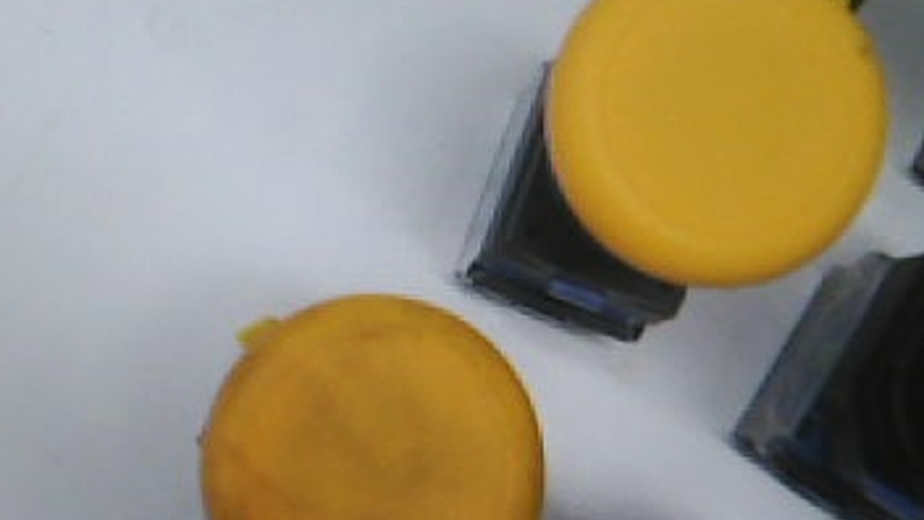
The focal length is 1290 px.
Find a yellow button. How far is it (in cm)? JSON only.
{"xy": [371, 437], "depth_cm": 14.1}
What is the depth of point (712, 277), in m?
0.15
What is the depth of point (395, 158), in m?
0.22
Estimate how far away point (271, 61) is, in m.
0.22
